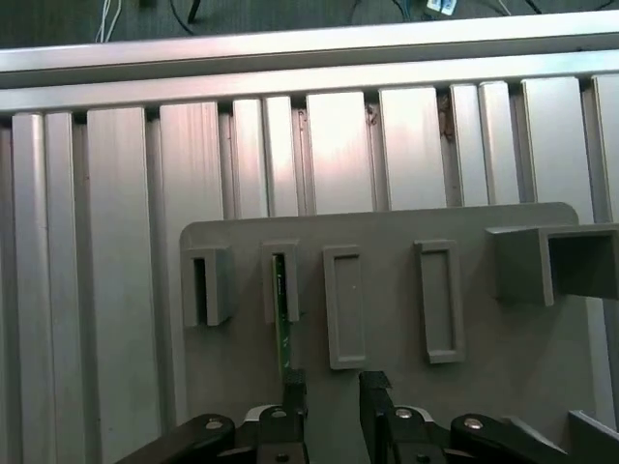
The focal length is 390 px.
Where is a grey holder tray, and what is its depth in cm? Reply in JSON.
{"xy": [484, 338], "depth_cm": 19.1}
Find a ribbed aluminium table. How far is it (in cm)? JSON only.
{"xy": [98, 243], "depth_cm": 20.1}
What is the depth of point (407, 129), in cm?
20.6
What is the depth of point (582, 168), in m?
0.205
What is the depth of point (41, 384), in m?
0.196
